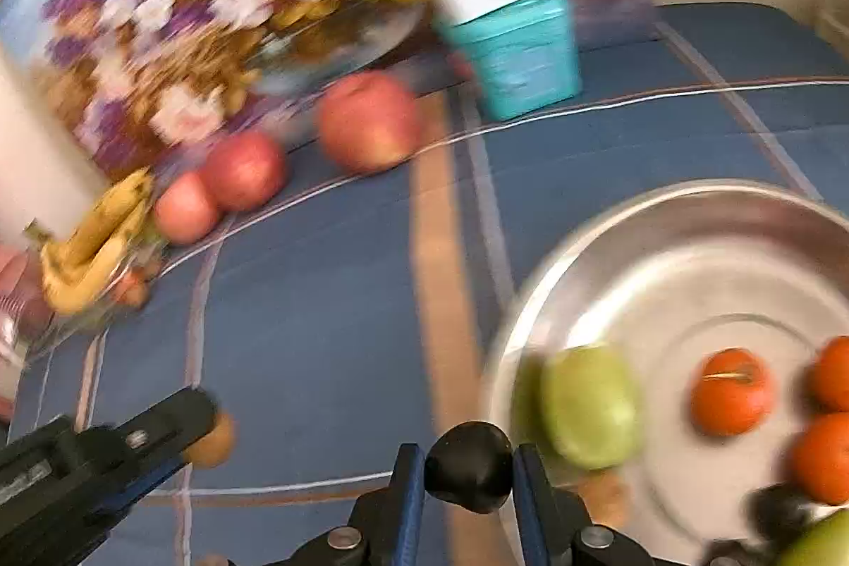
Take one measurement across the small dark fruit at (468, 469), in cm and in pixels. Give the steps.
Real size ~ 2.6 cm
Edge pixels: (468, 421), (468, 510)
Size in the image = 510 - 421 = 89 px
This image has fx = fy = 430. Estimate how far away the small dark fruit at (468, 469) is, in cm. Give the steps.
Distance from the camera = focal length * real size / size in the image = 430 * 2.6 / 89 = 12.6 cm
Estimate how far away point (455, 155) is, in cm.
27.9
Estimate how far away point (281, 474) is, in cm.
22.4
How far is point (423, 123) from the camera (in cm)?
31.5
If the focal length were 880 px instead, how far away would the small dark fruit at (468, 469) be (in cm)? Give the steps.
Distance from the camera = focal length * real size / size in the image = 880 * 2.6 / 89 = 25.7 cm
